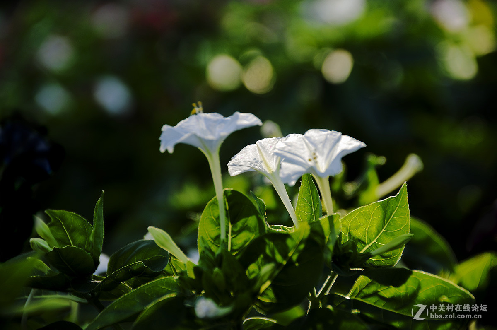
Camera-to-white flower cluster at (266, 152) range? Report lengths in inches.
around 7.2 inches

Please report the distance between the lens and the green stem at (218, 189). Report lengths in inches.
around 7.0 inches

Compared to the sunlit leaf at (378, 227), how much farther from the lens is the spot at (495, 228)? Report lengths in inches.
around 2.6 inches

